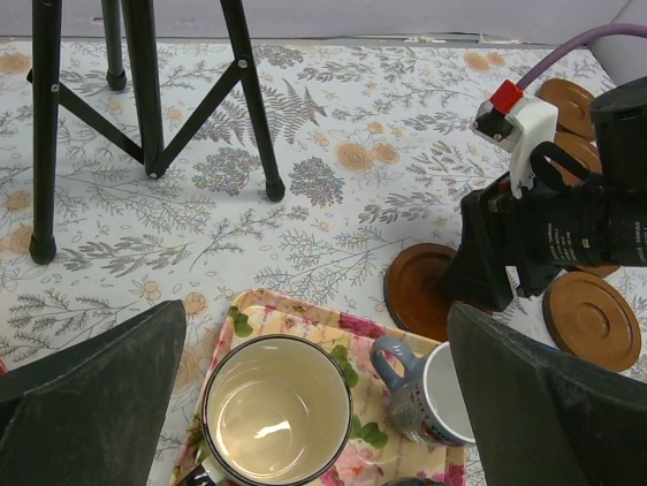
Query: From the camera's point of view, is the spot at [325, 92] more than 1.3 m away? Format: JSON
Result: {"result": false}
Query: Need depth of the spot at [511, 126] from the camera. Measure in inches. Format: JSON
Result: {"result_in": 12.9}
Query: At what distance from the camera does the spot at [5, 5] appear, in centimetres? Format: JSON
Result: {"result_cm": 45.6}
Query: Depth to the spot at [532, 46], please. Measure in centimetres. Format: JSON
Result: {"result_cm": 73.3}
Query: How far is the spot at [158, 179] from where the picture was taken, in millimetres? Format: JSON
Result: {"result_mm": 423}
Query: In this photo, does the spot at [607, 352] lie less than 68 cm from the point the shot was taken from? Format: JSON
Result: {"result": true}
